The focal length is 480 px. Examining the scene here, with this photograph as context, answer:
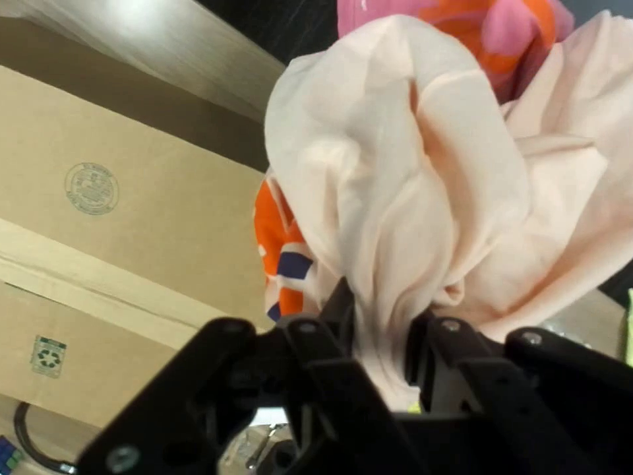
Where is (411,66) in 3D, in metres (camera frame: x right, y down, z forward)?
(0.030, -0.054, 0.157)

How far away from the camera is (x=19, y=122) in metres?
0.41

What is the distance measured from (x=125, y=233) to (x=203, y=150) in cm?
11.4

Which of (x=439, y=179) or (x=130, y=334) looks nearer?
(x=439, y=179)

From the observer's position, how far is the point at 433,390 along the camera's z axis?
124 mm

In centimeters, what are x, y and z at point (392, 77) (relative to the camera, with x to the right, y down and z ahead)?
(2.4, -5.2, 15.8)

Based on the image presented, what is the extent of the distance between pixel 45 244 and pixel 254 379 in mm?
431

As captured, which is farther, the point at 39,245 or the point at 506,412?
the point at 39,245

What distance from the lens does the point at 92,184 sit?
1.426 ft

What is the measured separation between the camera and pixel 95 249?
0.46 meters

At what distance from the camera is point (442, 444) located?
0.294 ft

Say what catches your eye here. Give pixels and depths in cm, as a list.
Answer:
- peach t-shirt [386,178]: 14.7 cm

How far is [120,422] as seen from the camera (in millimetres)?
89

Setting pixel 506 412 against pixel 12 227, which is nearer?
pixel 506 412

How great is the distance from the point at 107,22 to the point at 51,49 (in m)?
0.12

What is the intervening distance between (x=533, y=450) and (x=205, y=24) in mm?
659

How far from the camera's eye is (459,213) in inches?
5.93

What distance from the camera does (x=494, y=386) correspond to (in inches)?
3.83
